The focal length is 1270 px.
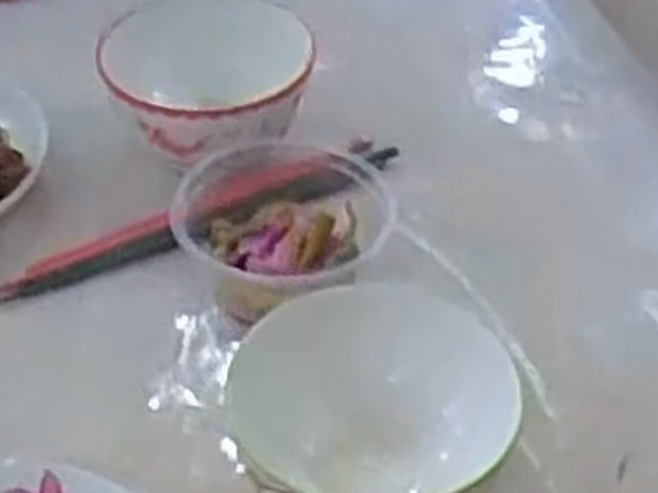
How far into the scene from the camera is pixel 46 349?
65.3cm

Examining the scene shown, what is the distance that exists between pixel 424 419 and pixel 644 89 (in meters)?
0.347

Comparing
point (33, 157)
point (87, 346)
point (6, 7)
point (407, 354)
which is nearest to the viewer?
point (407, 354)

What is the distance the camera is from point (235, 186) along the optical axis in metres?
0.707

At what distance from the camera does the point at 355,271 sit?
2.035 ft

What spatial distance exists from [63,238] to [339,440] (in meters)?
0.211

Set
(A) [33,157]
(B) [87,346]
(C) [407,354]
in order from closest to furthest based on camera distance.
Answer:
(C) [407,354] → (B) [87,346] → (A) [33,157]

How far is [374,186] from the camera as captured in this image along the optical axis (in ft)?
2.263

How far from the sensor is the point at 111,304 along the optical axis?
2.213 feet

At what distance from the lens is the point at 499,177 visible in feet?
2.495

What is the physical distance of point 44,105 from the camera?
2.483 feet

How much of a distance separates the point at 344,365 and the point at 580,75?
33.6cm

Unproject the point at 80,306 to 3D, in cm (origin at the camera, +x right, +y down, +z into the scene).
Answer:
(-13.2, 3.2, 67.5)

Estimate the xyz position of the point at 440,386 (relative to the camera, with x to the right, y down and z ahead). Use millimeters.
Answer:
(50, 62, 576)

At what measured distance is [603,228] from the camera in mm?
756

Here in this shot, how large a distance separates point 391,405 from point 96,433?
14.4 centimetres

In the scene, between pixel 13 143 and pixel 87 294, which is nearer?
pixel 87 294

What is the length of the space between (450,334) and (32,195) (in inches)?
10.70

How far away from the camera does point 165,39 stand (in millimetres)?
766

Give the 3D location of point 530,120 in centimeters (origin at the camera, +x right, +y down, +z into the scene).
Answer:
(12.5, -7.8, 79.3)

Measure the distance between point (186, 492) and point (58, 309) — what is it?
0.142 metres

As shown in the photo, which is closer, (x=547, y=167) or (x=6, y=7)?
(x=547, y=167)

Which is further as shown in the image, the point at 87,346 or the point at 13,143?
the point at 13,143
